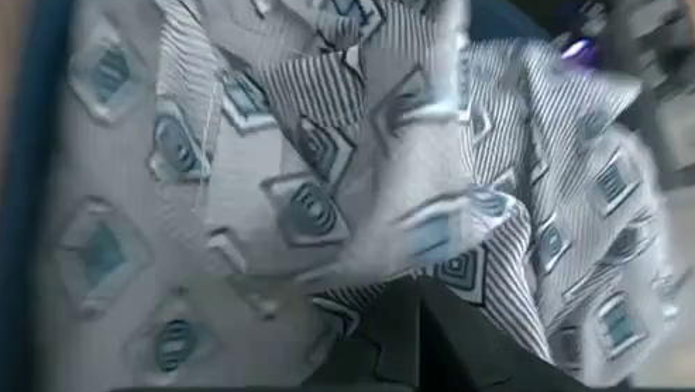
Looking at this photo, what's the depth of point (408, 332)?
a) 30 cm b) 7 cm c) 15 cm
Answer: b
As seen in the photo, which lies farther from the camera: point (516, 368) or point (413, 271)?
a) point (516, 368) b) point (413, 271)
Answer: b
Find the depth of point (229, 17).
a) 8 cm b) 14 cm
Answer: b
For the log: distance between point (578, 339) and point (408, 332)?
a) 11 cm b) 22 cm
Answer: a
how far away is point (496, 31) from the camera in this shot
a) 14 cm b) 51 cm c) 27 cm
Answer: c
Give me the direct distance from point (229, 17) to point (413, 271).
a) 15 cm b) 9 cm
Answer: b
I'd like to know the distance between point (496, 31) and point (516, 368).
a) 25 cm b) 40 cm
Answer: a
Need depth of point (578, 339) from the camera.
a) 25 cm b) 15 cm c) 9 cm
Answer: b
